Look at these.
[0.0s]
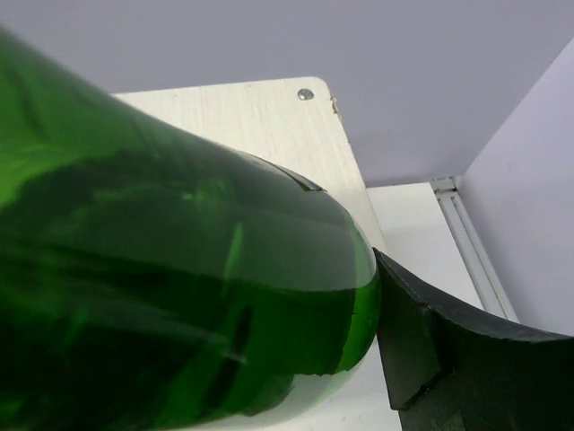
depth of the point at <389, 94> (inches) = 18.6
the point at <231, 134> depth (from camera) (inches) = 9.4
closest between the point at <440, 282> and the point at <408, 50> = point at <408, 50>
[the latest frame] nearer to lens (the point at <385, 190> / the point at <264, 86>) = point at <264, 86>
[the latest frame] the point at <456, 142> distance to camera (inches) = 23.5
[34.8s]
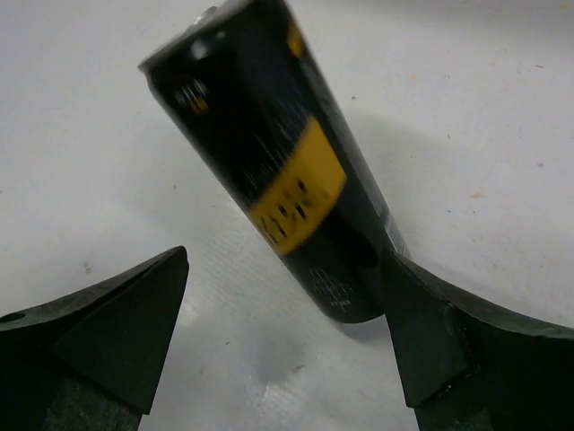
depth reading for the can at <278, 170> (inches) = 5.0
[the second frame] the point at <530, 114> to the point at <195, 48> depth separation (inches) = 4.4
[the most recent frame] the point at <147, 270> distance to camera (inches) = 4.5
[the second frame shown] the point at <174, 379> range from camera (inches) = 8.3
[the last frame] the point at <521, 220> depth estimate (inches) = 7.8
